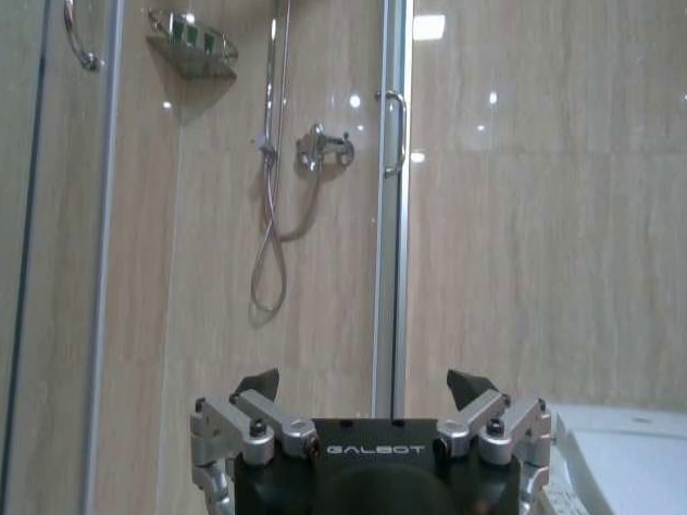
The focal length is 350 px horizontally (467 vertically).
[request] What's the distance to the spot at 665,274 from the camera position in inches?
[reply] The depth is 42.8 in.
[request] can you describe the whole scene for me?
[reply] it's a bathroom shower area with glossy beige wall panels and glass panels with metal handles. a chrome mixer and a looped hose hang on the back wall, with a corner shelf up to the left. a black and silver gripper marked galbot is at the bottom, and there's a smooth white fixture in the lower right corner.
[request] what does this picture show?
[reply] a robot gripper in front of a beige-walled shower with glass panels and chrome fittings.
